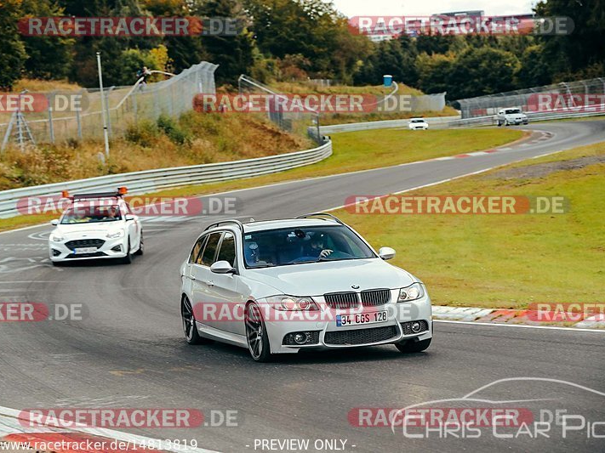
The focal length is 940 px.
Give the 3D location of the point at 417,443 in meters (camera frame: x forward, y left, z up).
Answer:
(6.66, -0.81, -1.53)

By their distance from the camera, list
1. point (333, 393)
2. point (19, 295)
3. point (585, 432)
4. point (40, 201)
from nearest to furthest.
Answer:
point (585, 432), point (333, 393), point (19, 295), point (40, 201)

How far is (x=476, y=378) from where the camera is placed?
8.82 m

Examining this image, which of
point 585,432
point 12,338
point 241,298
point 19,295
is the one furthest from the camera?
point 19,295

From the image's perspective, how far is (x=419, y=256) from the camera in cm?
2238

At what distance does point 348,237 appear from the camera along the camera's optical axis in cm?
1157

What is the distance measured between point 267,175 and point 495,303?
115 feet

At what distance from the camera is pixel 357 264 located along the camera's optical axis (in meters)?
10.8

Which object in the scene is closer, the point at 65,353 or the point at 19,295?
the point at 65,353

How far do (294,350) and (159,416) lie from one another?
2288 millimetres

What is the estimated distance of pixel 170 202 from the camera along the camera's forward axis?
37.3 m

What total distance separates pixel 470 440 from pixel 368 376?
255 cm

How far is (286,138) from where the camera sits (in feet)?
206

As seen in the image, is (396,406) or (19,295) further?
(19,295)

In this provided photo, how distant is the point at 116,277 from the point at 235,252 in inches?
396

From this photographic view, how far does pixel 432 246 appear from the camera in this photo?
23.8 metres

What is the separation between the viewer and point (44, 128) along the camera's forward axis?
1728 inches

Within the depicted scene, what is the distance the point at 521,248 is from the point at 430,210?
7.69 metres

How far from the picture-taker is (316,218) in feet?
40.2

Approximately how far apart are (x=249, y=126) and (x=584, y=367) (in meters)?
54.1

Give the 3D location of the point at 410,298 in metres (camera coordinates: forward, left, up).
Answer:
(10.11, -1.16, -0.78)

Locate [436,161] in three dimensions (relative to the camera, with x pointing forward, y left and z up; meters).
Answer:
(47.39, -6.72, 3.25)

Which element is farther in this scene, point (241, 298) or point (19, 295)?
point (19, 295)
